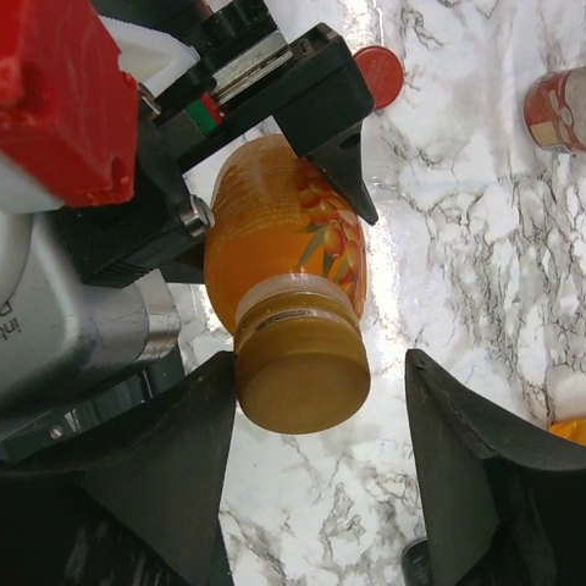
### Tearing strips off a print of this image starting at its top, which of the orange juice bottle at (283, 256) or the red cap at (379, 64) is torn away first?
The red cap.

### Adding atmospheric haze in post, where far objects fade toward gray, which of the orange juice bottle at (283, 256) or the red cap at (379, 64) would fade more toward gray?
The red cap.

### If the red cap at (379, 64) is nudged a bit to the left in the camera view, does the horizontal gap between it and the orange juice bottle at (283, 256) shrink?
Yes.

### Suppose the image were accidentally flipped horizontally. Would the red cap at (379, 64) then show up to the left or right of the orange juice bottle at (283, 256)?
Left.

